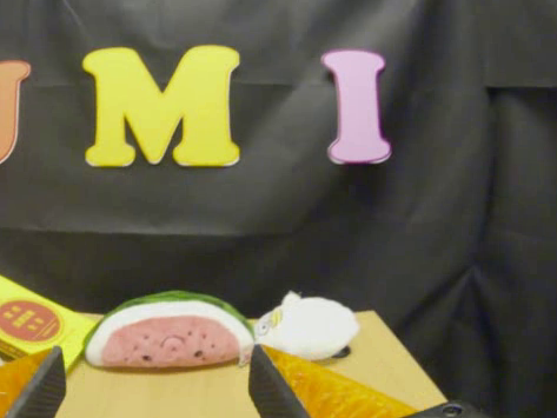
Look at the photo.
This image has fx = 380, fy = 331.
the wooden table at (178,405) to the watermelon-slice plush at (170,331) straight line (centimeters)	14.7
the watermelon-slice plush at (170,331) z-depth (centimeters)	57.8
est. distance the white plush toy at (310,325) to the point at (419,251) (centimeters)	51.0
